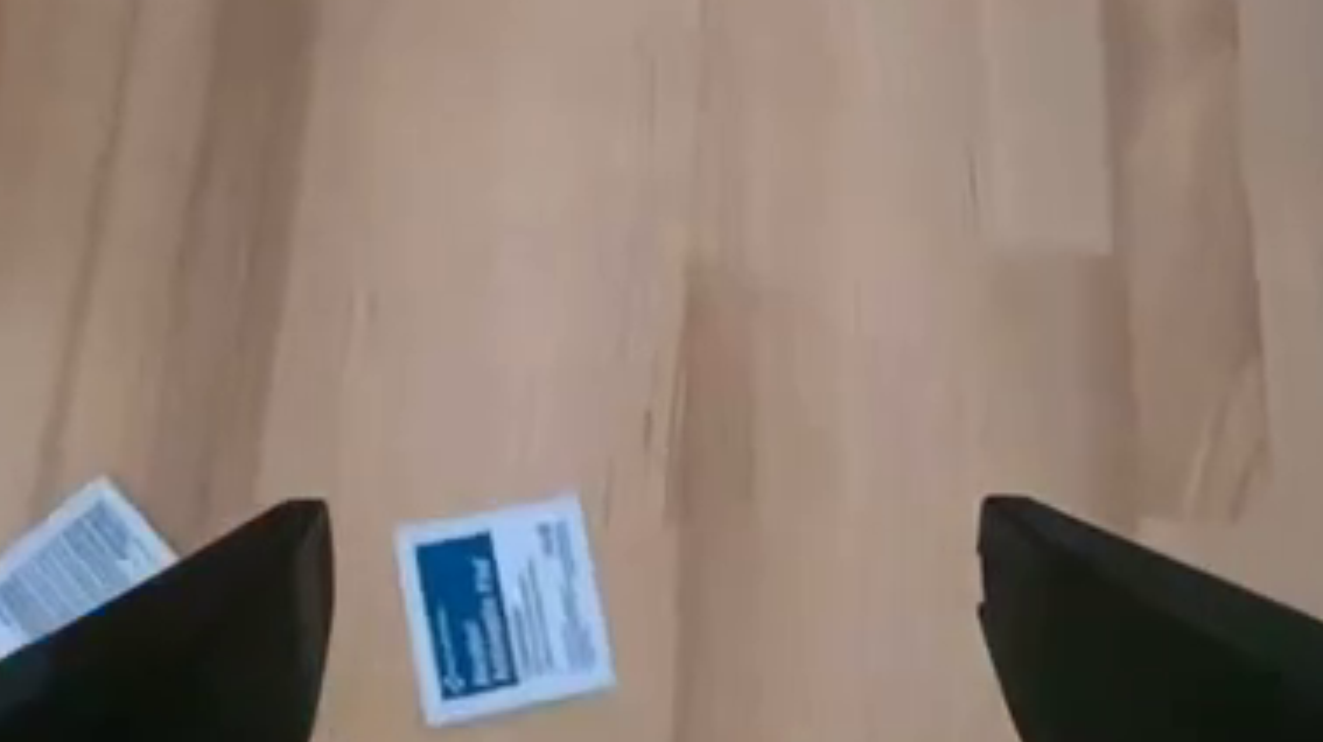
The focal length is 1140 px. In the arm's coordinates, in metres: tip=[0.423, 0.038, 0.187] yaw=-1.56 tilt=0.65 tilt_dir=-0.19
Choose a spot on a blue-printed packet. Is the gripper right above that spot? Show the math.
Blue-printed packet: at (498, 607)
Spot straight below the gripper: (496, 643)
Offset right in the image ≈ 0.000 m
Offset up in the image ≈ 0.009 m
Image right, in the arm's axes = (cos(yaw), sin(yaw)) = (cos(-1.56), sin(-1.56)) = (0.011, -1.000)
Image up, in the arm's axes = (-sin(yaw), cos(yaw)) = (1.000, 0.011)
Move = offset right × image right + offset up × image up = 0.000 × (0.011, -1.000) + 0.009 × (1.000, 0.011) = (0.009, 0.000) m
Target = tip + move = (0.423, 0.038) + (0.009, 0.000) = (0.432, 0.038) m
Length of the move = √(0.009² + 0.000²) = 0.009 m
Lined up (within 0.02 m)? 0.009 < 0.02, so yes
